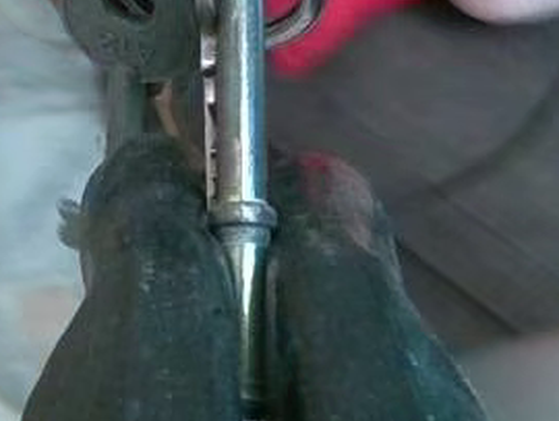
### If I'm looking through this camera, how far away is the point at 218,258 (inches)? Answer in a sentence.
I'd say 3.0 inches.

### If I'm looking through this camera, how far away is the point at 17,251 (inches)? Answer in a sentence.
I'd say 39.9 inches.

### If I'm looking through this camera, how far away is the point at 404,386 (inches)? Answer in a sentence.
I'd say 2.5 inches.

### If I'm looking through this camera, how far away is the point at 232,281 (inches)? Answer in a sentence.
I'd say 3.1 inches.

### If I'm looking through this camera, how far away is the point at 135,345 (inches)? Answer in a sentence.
I'd say 2.5 inches.

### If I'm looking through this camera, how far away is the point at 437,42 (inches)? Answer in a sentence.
I'd say 33.2 inches.

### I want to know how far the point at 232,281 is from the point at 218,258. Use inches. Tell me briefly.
Just about 0.1 inches.

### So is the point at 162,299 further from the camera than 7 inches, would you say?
No.

